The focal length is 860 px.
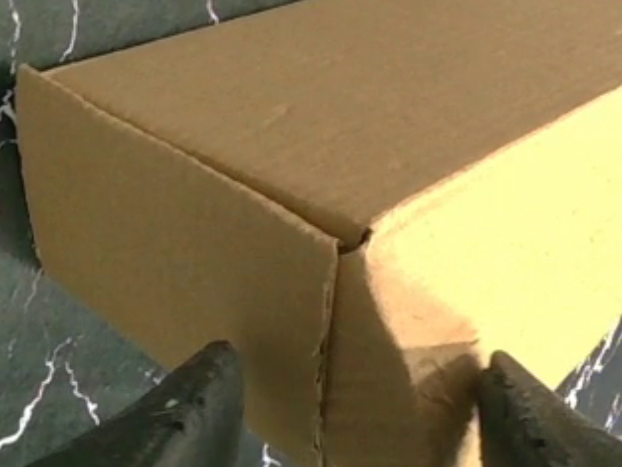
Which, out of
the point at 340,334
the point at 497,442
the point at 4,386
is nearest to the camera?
the point at 497,442

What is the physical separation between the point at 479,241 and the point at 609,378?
18.17 inches

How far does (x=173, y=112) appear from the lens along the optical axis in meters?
0.161

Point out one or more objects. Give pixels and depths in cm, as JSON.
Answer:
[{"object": "box", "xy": [396, 104], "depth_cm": 16.6}]

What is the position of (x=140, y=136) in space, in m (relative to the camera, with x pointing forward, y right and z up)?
(0.155, -0.030, 0.017)

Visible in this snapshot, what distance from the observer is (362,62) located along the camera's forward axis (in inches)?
7.26

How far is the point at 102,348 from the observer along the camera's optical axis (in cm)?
22.7

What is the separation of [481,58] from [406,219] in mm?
70

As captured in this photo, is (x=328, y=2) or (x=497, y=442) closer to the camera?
(x=497, y=442)

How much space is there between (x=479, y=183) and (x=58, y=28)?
0.098 metres

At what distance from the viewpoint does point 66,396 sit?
224 mm

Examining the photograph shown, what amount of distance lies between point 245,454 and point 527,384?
0.189m

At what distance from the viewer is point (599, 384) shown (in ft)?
1.816

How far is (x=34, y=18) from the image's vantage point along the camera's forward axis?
7.15 inches

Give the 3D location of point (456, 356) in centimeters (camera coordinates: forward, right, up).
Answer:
(14.4, 2.5, -2.1)

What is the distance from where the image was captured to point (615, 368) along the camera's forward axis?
565 millimetres

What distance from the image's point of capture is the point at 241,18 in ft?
0.691

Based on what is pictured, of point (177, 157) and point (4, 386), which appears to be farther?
point (4, 386)
